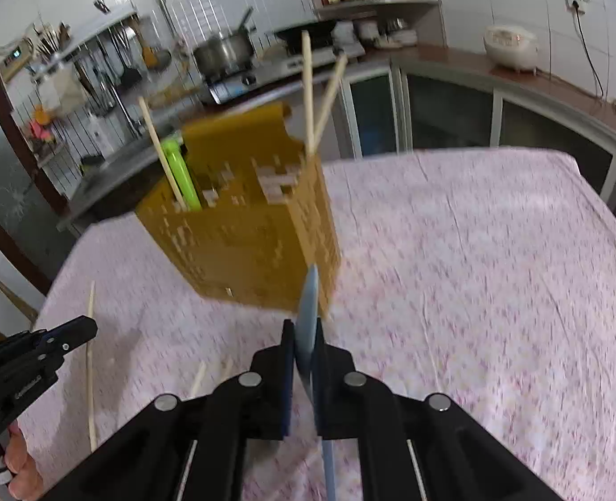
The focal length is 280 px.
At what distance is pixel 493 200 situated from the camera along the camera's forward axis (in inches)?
11.21

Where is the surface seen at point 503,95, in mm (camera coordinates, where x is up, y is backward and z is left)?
(531, -650, -672)

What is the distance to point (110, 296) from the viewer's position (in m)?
0.328

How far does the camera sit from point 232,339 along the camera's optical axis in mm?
248

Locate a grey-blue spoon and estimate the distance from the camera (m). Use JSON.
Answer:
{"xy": [310, 305], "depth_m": 0.111}

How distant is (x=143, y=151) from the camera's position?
2.703ft

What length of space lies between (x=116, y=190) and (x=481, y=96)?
1.382 m

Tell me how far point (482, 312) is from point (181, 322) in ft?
0.997

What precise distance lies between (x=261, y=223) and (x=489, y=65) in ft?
4.129

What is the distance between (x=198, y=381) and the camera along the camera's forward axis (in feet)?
0.728

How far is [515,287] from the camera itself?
0.208m

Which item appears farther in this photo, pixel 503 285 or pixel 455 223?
pixel 455 223

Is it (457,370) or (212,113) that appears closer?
(457,370)

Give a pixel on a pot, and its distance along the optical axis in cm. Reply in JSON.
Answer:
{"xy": [224, 53], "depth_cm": 82.1}

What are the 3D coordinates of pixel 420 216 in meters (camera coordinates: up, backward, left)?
(0.039, -0.296, -0.129)

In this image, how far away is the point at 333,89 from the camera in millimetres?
170

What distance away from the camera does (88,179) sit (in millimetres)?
895

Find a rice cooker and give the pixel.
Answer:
[511,47]

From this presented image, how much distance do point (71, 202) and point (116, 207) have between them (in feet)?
0.767

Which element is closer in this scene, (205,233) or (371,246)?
(205,233)
